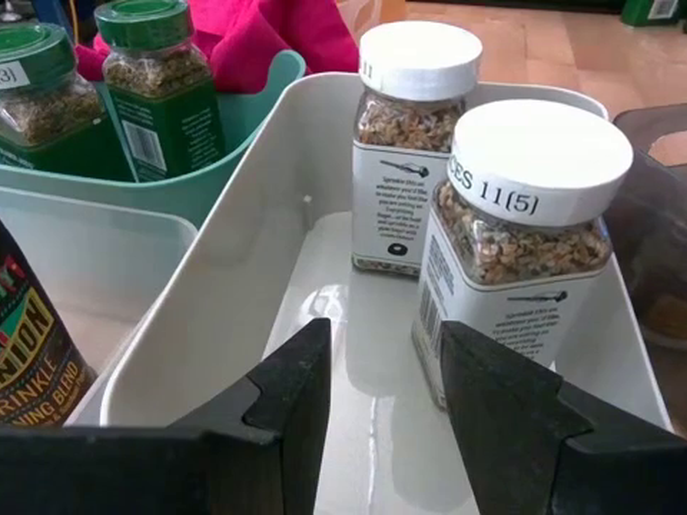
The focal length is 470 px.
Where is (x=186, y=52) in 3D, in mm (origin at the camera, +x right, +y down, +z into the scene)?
(-81, -106, 237)

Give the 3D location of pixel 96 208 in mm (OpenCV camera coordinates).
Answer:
(-94, -19, 173)

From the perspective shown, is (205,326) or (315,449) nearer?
(315,449)

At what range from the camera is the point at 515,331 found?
15.2 centimetres

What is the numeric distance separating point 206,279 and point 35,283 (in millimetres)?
59

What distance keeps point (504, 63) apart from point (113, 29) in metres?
0.395

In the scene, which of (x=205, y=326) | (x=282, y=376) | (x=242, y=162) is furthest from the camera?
(x=242, y=162)

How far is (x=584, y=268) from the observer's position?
134 millimetres

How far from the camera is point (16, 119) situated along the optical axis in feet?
0.629

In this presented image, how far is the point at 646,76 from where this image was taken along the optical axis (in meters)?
0.465

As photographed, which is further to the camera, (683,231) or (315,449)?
(683,231)

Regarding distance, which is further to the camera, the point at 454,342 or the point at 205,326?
the point at 205,326

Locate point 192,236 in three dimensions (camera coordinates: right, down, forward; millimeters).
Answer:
(-57, -8, 172)

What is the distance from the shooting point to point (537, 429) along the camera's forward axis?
62mm

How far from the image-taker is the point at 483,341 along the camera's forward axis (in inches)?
3.63

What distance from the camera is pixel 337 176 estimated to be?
0.842 ft

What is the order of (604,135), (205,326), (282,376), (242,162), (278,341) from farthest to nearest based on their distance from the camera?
(278,341) > (242,162) > (205,326) > (604,135) > (282,376)

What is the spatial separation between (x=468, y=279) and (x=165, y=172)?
0.640 ft

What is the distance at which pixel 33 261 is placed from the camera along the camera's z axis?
8.23 inches

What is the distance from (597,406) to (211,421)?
54mm

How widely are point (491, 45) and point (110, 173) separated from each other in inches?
17.65

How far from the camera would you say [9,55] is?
0.589 feet

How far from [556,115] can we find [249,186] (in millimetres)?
109
